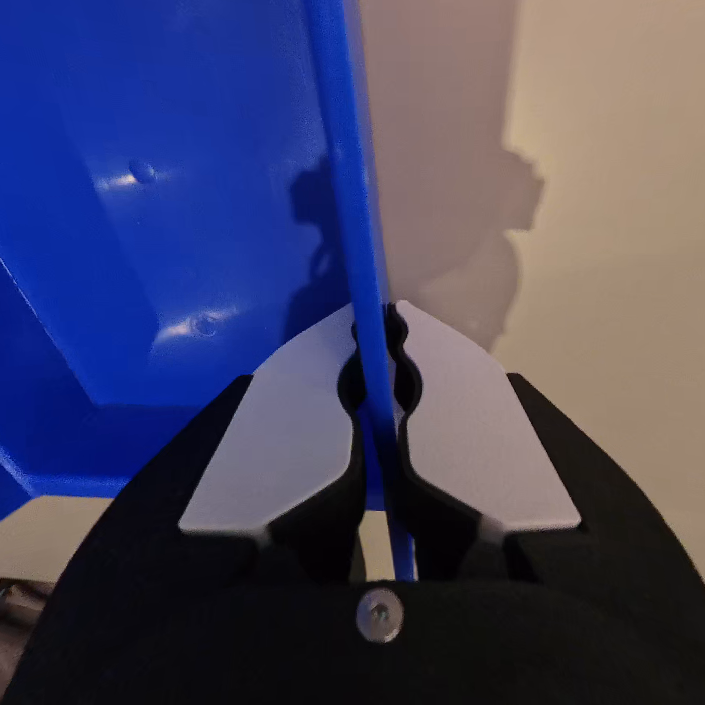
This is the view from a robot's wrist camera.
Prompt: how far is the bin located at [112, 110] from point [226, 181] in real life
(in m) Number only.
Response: 0.047

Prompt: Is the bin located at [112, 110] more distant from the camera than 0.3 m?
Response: no

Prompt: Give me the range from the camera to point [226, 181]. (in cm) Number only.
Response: 16.1

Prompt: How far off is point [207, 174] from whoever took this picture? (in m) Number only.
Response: 0.161

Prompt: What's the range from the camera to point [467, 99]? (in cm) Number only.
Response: 13.2

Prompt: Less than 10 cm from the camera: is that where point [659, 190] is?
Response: no

